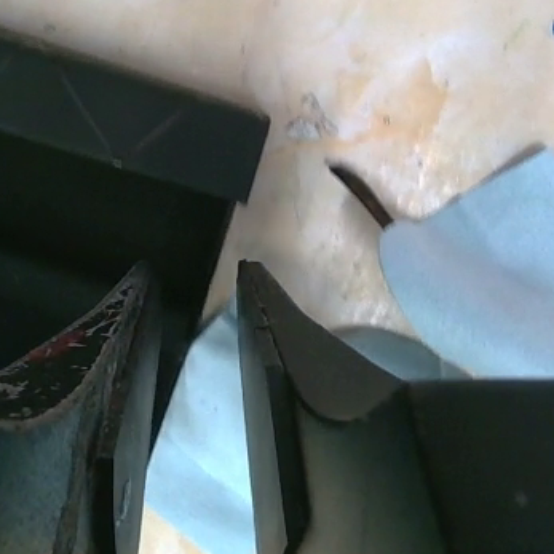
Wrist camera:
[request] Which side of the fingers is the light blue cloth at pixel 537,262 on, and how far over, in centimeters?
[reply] right by 8.2 cm
